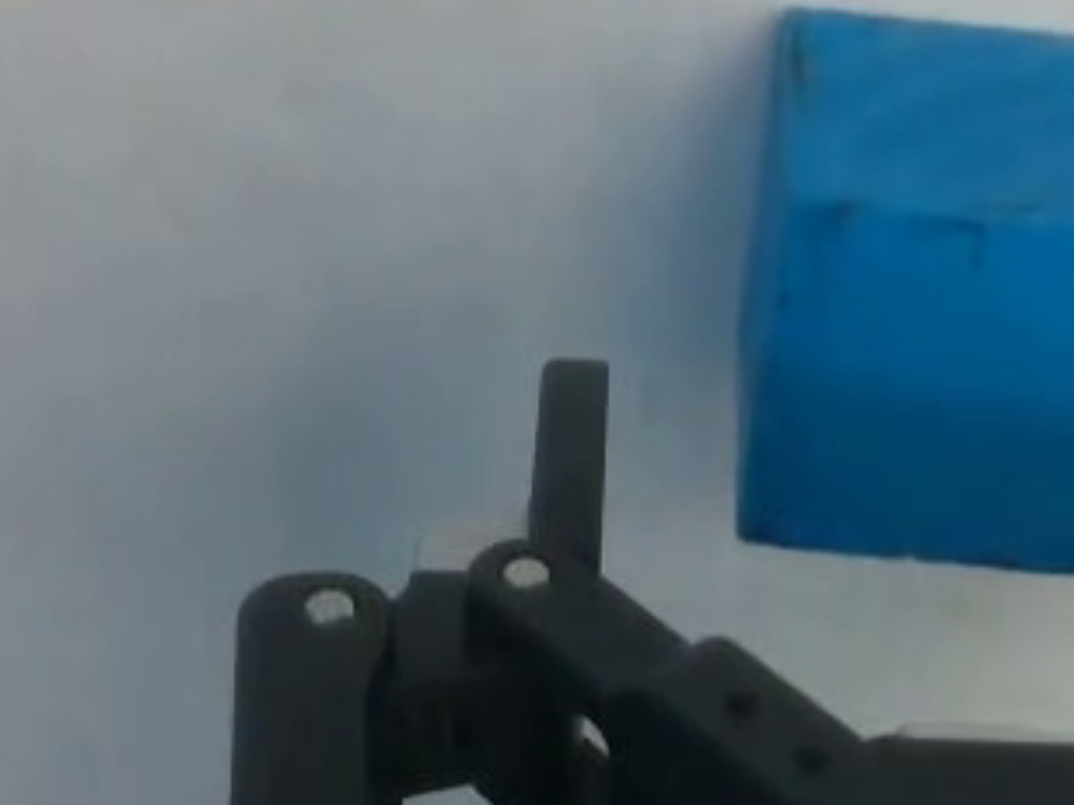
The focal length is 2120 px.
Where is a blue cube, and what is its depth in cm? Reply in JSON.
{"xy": [984, 222], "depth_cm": 23.9}
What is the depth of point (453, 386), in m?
0.31
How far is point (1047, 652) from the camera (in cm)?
34.5
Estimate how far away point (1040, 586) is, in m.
0.34
